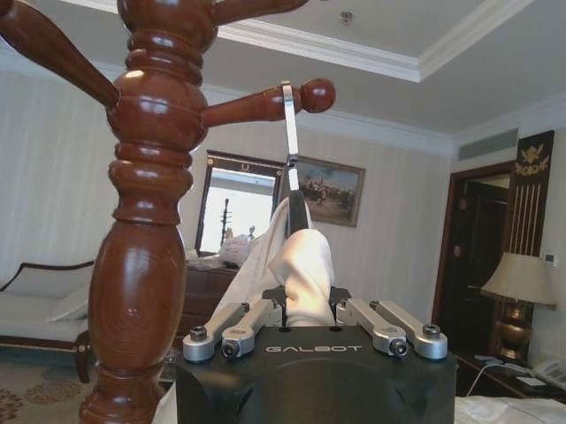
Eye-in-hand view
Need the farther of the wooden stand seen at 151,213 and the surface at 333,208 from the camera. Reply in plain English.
The surface at 333,208 is further.

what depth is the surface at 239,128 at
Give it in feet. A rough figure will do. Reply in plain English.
About 11 ft from the camera.

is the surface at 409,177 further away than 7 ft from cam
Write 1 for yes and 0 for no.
1

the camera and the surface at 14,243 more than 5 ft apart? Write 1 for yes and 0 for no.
1

